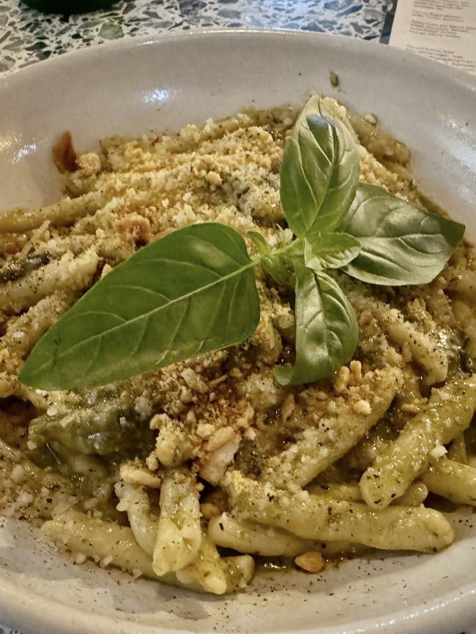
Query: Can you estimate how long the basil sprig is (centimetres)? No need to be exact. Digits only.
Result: 12
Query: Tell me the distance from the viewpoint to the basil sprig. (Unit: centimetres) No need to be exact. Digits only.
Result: 25
